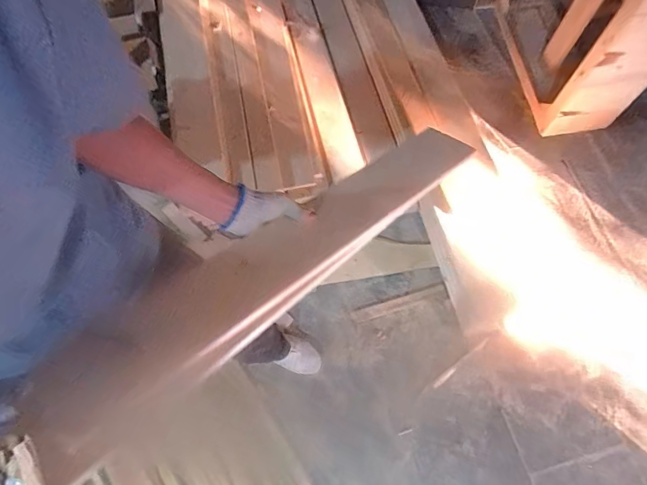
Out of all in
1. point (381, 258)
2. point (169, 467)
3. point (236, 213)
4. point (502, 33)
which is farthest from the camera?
point (502, 33)

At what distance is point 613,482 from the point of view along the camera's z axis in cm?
109.7

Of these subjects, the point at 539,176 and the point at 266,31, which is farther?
the point at 266,31

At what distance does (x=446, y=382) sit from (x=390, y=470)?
0.304 meters

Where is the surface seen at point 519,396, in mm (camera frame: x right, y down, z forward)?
(596, 468, 1189)

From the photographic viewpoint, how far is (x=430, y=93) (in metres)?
1.517

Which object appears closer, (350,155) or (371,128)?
(350,155)

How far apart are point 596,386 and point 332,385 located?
2.633 ft

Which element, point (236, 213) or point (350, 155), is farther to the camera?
point (350, 155)

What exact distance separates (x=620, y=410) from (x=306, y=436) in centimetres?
93.8

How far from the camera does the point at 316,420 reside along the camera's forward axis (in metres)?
1.197

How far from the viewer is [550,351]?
4.033ft

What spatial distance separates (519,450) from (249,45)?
1.709 m

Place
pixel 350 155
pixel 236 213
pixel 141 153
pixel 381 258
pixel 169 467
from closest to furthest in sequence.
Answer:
pixel 141 153 < pixel 236 213 < pixel 169 467 < pixel 381 258 < pixel 350 155

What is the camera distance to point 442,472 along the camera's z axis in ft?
3.663

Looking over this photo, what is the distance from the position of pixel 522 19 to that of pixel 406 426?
1.850 m

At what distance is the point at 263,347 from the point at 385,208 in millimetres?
583

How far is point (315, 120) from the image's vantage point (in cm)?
156.6

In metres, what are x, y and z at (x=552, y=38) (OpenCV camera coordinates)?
(1.005, -0.893, 1.713)

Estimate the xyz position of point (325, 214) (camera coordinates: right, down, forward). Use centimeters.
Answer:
(0.4, -4.7, 66.8)

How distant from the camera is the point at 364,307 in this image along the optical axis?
1308 millimetres

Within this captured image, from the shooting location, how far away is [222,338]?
1.685 ft

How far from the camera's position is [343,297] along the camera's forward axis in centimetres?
132.2
